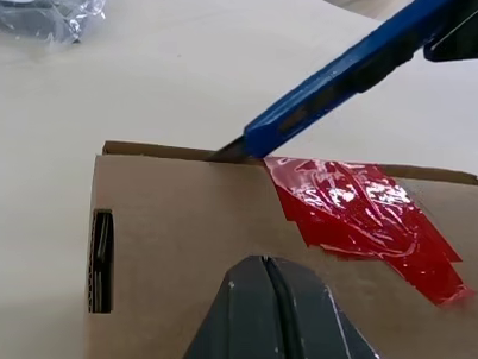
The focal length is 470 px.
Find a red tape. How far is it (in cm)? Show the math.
Position in the image: (364, 219)
Edge pixels: (270, 172), (461, 259)
Apparent size = sqrt((461 - 270)^2 + (259 - 172)^2) = 210 px
Actual size: about 6.0 cm
Distance from the camera = focal length * actual size / apparent size = 470 * 6.0 / 210 = 13.4 cm
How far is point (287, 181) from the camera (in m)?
0.138
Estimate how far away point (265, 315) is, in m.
0.071
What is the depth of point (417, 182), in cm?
16.1
